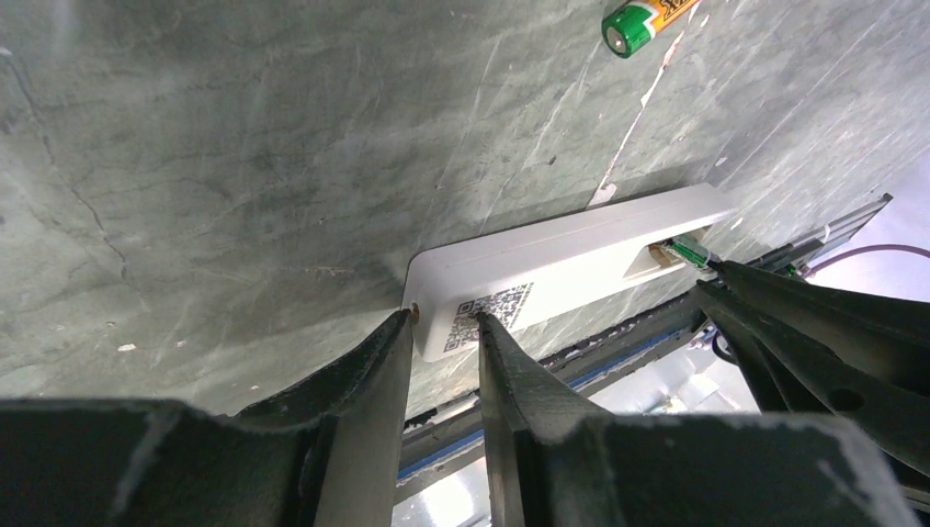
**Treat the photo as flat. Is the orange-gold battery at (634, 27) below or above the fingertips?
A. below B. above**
B

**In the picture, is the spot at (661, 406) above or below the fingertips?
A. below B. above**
A

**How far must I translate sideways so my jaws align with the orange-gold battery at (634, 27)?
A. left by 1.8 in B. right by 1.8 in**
B

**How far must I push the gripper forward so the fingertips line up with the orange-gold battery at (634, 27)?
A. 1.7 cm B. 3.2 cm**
B

